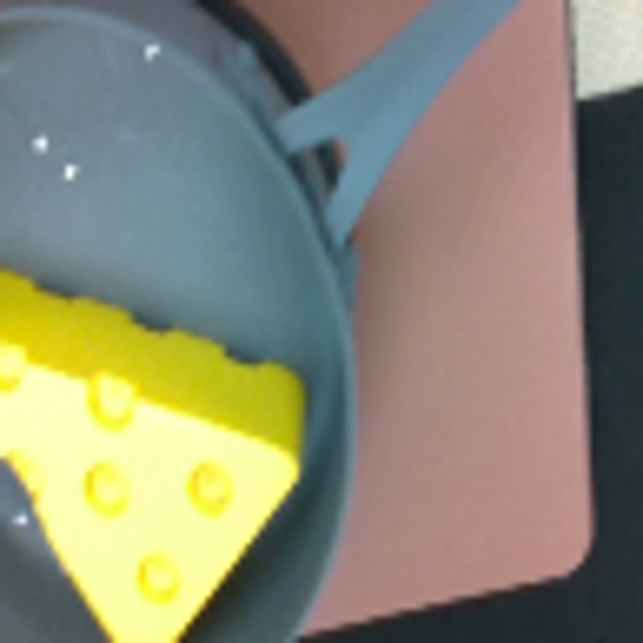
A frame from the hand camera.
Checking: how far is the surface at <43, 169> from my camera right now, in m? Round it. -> About 0.20m.
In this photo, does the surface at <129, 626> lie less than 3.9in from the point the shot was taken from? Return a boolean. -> false
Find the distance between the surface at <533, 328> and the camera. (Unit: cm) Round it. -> The surface at <533, 328> sits about 22cm away.
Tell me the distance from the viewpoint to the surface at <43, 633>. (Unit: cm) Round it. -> It's about 22cm away.
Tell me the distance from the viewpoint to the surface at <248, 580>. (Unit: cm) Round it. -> The camera is 22cm from the surface at <248, 580>.
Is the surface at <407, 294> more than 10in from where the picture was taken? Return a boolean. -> false
